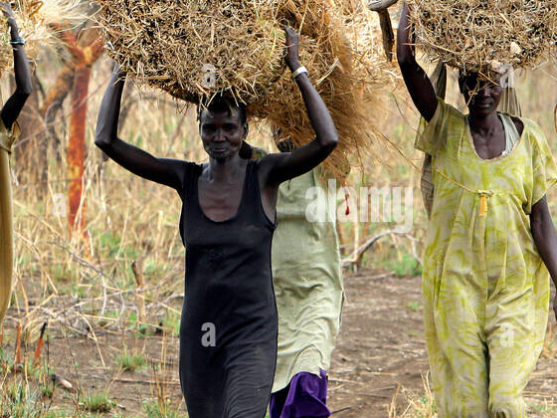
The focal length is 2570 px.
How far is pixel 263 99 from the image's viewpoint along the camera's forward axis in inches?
382

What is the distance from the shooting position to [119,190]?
1943 centimetres

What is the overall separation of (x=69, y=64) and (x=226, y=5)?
32.2 ft

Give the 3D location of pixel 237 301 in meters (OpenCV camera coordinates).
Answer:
(-0.14, 0.31, 8.70)

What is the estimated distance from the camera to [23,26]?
11.4 m

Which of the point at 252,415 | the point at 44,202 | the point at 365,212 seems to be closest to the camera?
the point at 252,415

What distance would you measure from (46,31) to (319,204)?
1478 mm

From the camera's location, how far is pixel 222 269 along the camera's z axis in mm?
8727

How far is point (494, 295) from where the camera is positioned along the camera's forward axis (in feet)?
31.7

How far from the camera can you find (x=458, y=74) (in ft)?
32.3

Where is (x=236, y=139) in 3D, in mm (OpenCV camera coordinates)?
(-146, -240, 8928)

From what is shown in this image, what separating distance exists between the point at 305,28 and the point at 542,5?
3.71ft

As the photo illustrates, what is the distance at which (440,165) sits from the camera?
32.3 feet

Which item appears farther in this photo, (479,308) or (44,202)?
(44,202)

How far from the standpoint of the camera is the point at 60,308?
16309 mm

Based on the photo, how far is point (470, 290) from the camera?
9666 mm

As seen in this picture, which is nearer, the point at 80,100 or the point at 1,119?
the point at 1,119

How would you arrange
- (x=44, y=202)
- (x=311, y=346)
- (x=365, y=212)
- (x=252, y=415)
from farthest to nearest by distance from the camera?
(x=365, y=212) > (x=44, y=202) > (x=311, y=346) > (x=252, y=415)

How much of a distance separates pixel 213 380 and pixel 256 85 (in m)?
1.05

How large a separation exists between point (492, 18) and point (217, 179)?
1124 millimetres

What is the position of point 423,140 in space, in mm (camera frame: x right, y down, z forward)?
(557, -262, 9884)

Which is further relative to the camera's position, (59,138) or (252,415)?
(59,138)

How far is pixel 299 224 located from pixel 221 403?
305 cm
